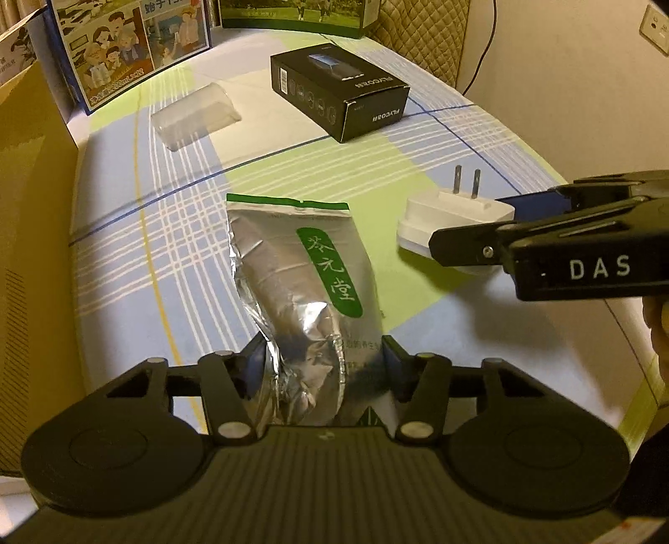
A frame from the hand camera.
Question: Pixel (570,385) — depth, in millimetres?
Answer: 152 millimeters

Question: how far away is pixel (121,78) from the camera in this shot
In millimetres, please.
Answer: 303 millimeters

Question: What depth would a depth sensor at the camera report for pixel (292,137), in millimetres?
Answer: 264 millimeters

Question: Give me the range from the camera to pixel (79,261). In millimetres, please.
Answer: 189 millimeters

